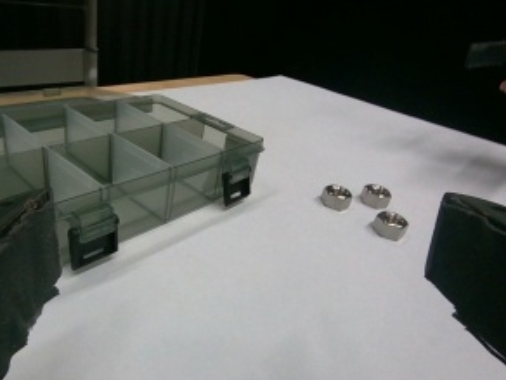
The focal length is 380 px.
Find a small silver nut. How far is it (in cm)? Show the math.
Location: (390, 224)
Edge pixels: (379, 213), (401, 235)
Apparent span = √((401 - 379)² + (235 - 213)²) = 31 px
True span ≈ 2.2 cm
Distance from the camera = focal length × true span / apparent span = 380 × 2.2 / 31 = 27.0 cm
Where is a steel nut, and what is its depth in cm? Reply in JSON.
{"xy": [375, 195], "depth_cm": 31.0}
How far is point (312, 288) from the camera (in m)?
0.21
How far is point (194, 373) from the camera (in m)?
0.16
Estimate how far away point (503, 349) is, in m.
0.07
